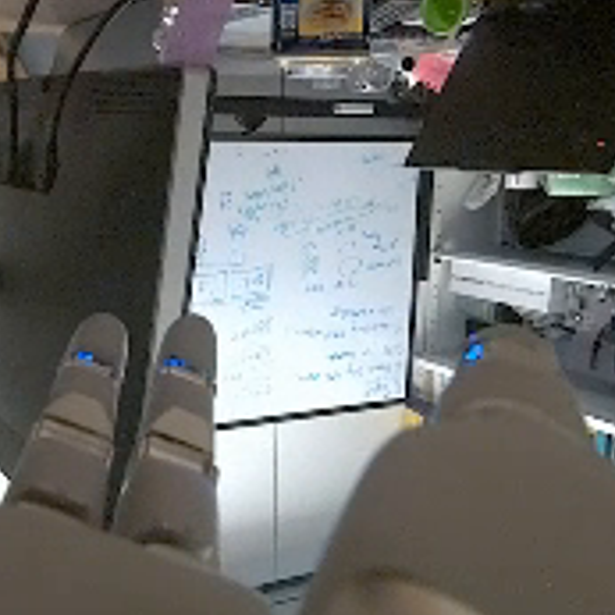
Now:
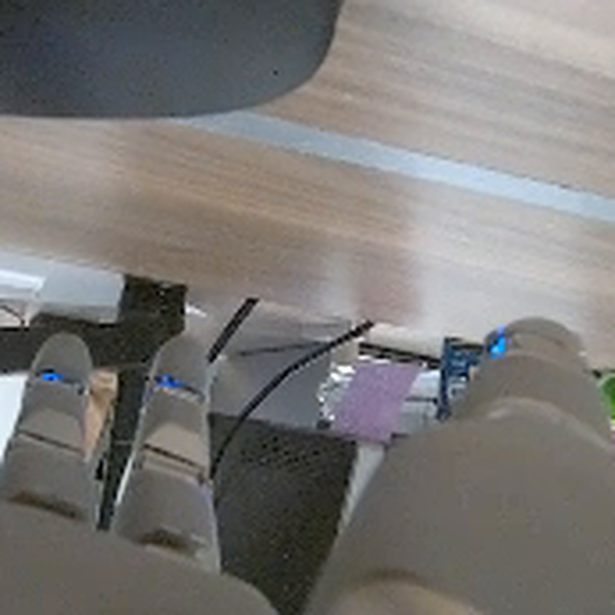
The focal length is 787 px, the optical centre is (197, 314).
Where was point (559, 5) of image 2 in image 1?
out of view
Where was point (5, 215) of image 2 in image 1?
out of view
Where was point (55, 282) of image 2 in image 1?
out of view
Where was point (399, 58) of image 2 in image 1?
out of view
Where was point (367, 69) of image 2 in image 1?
out of view
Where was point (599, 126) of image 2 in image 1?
out of view
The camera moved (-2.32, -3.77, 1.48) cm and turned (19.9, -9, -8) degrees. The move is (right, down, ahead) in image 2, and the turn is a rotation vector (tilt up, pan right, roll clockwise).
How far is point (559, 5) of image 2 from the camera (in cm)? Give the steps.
In image 1: out of view, so can't triangulate
Depth by eye ~ 15.9 cm
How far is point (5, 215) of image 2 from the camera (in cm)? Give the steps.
In image 1: out of view, so can't triangulate
Depth by eye ~ 39.0 cm
